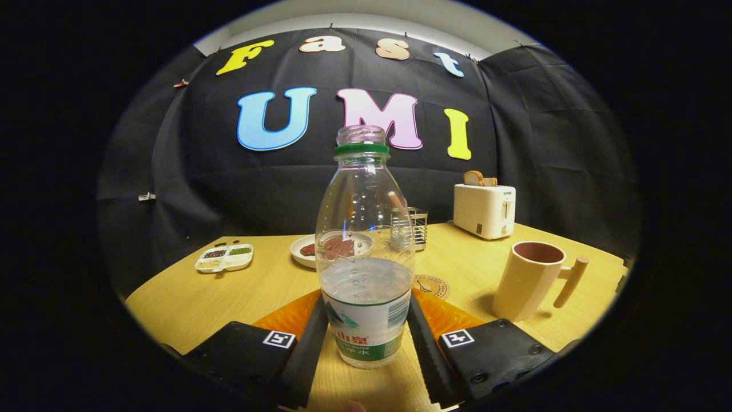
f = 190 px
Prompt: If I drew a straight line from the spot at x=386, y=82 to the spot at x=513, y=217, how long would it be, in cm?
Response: 79.7 centimetres.

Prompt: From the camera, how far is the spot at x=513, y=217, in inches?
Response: 17.6 inches.

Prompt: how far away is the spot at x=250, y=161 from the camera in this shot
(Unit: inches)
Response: 21.3 inches.

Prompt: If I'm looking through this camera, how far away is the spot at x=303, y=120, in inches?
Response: 22.4 inches.

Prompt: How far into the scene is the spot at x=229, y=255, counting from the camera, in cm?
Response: 36.3 centimetres.

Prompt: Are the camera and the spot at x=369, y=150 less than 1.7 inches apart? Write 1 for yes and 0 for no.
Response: 0

